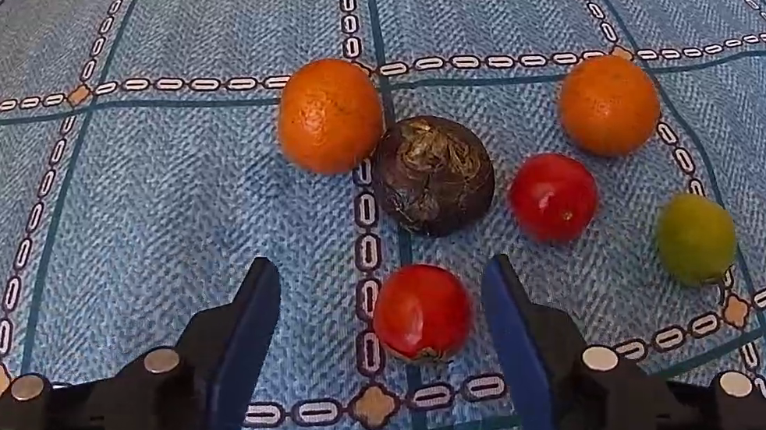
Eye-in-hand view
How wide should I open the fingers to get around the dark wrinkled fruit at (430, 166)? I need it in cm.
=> 3.7
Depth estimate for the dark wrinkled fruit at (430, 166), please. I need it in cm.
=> 14.3
